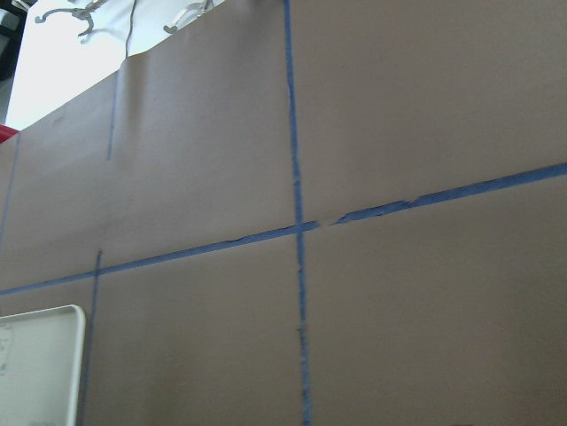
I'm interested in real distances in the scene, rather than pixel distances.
Straight-line distance, point x=541, y=407 to point x=61, y=171?
=> 87.4 cm
So how far away from us is point x=309, y=209 in this picture?
=> 47.4 cm
Which one's further back, point x=542, y=279 or point x=370, y=35?
=> point x=370, y=35
I want to know how far point x=541, y=407 is from the camera.
=> 31.1 cm
What distance separates point x=60, y=334 from the camera?
=> 70.0 cm
Distance from point x=309, y=209 to point x=542, y=279?
=> 23.7 cm
Length of the straight line joining point x=370, y=35 and point x=60, y=334?
=> 67.6 cm
